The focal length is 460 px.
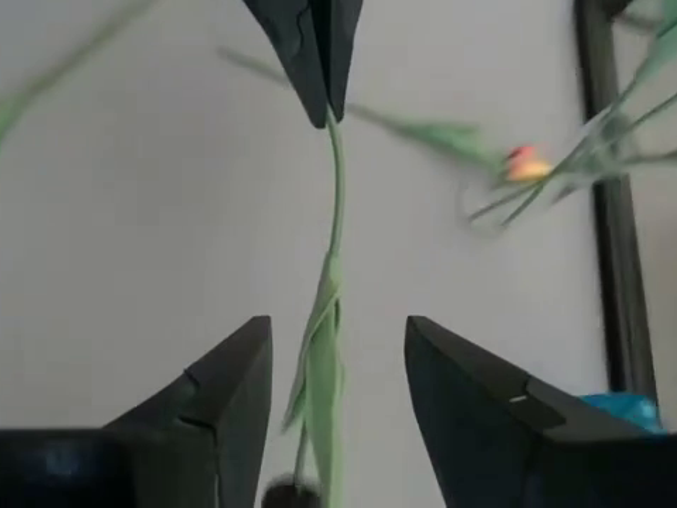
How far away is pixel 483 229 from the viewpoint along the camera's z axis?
0.45 metres

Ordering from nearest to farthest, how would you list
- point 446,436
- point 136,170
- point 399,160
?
point 446,436 < point 136,170 < point 399,160

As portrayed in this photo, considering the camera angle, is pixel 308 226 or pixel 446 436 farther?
pixel 308 226

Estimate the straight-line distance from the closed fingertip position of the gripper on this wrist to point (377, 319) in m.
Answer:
0.29

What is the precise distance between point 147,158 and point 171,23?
0.12m

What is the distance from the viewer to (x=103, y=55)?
34.5 cm

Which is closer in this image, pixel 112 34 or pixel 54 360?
pixel 54 360

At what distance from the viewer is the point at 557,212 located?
49.3 centimetres

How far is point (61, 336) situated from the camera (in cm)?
29.8

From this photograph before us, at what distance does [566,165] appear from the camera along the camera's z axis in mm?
350

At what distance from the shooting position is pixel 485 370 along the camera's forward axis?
0.08 metres

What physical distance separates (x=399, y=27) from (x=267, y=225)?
249mm

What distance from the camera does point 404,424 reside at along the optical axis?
384mm

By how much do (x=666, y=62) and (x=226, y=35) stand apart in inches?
12.36

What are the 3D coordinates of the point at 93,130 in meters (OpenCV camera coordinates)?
(-0.187, -0.094, 0.331)

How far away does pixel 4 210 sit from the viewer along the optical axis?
0.979 ft

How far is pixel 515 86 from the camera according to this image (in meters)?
0.50

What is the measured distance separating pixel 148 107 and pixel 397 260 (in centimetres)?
24.4

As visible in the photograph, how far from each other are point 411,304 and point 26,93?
1.146 ft

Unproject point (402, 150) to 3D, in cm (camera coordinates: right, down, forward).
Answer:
(5.9, -9.7, 43.5)

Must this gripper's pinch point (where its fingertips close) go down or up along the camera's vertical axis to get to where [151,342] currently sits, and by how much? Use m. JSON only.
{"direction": "down", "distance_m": 0.045}

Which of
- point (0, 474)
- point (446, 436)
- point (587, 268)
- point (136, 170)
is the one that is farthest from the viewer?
point (587, 268)

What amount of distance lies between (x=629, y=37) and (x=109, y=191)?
62.7 centimetres

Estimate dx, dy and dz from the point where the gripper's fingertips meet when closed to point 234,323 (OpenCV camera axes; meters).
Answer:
(-0.081, 0.035, 0.237)

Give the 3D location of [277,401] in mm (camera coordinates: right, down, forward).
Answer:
(-48, 114, 348)

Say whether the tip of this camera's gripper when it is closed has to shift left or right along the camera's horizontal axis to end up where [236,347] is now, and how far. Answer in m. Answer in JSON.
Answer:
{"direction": "left", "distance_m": 0.020}

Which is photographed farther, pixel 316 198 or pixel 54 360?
pixel 316 198
